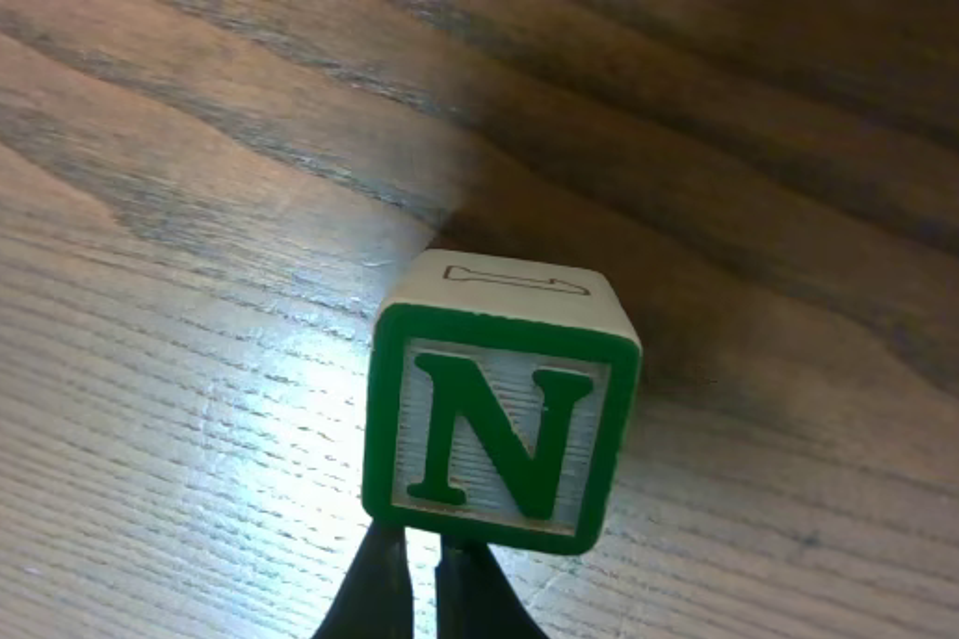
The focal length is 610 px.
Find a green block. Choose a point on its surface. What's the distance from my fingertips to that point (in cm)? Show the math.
Where the fingertips would meet: at (403, 552), depth ≈ 9.5 cm
Green block: at (508, 352), depth ≈ 6.6 cm
Ahead = object depth - fingertip depth = 6.6 - 9.5 = -2.9 cm
Right of the fingertips ≈ 1.2 cm
Down from the fingertips ≈ -3.3 cm
Straight-line distance = sqrt(ahead^2 + right^2 + down^2) = sqrt((-2.9)^2 + 1.2^2 + (-3.3)^2) = 4.6 cm
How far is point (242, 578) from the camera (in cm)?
12.3
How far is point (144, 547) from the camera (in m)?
0.13
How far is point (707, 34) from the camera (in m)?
0.08
